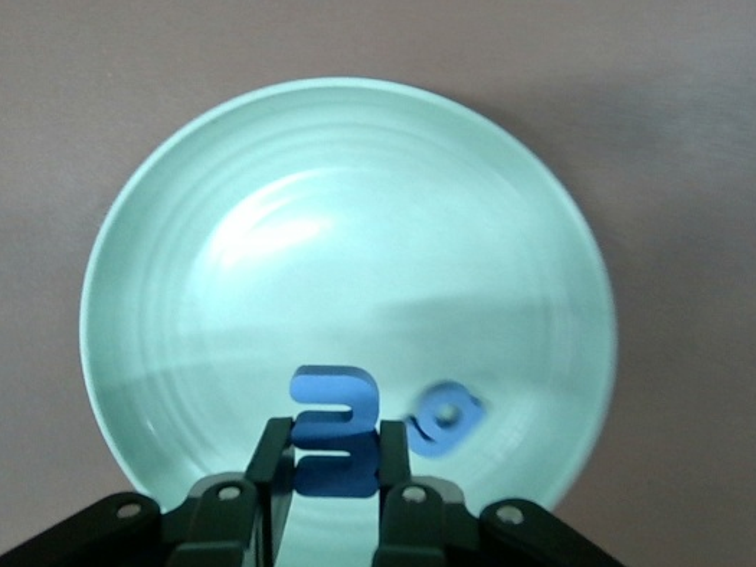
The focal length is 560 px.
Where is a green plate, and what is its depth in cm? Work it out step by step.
Position in the image: (326, 222)
Edge pixels: (84, 291), (609, 296)
Size in pixels = sqrt((609 - 84)^2 + (296 - 291)^2) = 525 px
True size ≈ 19.3 cm
Distance = focal length * true size / size in pixels = 560 * 19.3 / 525 = 20.6 cm
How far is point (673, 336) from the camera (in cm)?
22.8
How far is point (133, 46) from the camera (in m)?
0.220
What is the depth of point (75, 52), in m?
0.222
